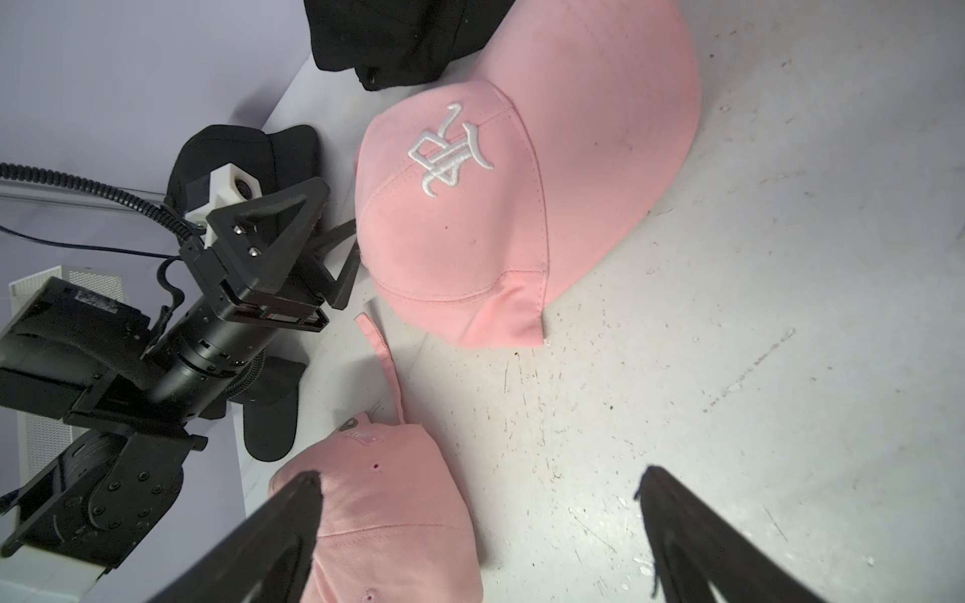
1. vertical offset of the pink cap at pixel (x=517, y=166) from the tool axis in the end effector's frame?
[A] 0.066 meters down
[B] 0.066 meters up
B
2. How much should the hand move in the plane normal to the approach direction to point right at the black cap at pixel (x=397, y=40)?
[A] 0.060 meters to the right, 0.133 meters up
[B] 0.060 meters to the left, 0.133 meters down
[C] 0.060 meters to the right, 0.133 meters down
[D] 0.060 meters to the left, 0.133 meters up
D
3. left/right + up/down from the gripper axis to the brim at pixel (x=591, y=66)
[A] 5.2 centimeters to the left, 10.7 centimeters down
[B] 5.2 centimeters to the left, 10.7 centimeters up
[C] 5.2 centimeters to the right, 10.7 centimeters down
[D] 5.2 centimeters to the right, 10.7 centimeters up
D
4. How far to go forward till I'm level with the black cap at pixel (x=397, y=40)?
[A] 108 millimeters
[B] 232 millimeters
B
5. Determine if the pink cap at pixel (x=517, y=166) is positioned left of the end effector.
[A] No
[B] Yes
A
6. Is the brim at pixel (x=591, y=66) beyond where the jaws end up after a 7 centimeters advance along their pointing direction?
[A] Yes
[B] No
A
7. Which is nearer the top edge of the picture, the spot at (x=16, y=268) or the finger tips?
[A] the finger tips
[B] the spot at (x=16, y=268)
B
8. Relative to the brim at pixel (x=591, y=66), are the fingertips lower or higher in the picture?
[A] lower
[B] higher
A
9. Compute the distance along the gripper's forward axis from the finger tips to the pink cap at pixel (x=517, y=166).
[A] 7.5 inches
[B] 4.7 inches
B
